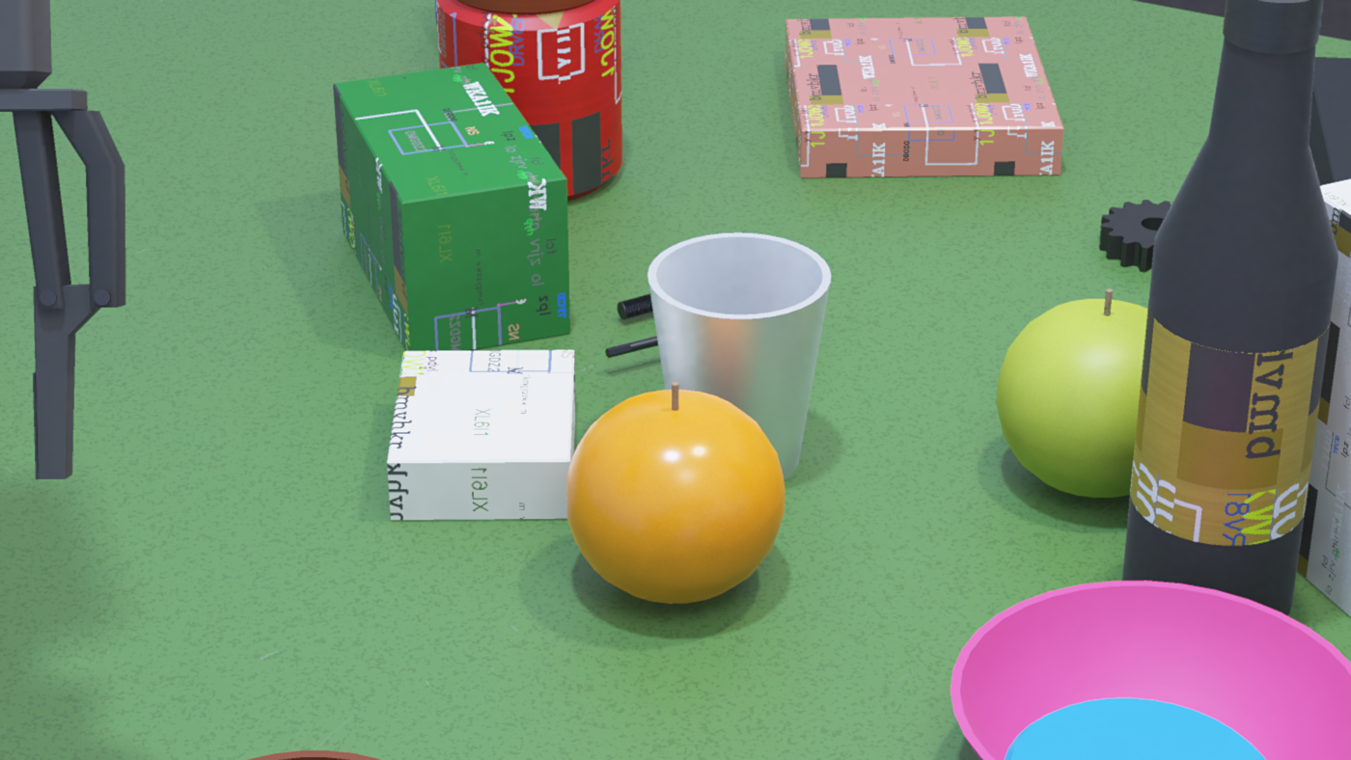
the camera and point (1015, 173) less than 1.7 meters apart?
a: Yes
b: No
a: Yes
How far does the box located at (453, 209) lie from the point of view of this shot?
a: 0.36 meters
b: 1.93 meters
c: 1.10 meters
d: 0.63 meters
c: 1.10 meters
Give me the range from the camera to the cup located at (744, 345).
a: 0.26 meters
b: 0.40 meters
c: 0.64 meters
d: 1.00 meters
d: 1.00 meters
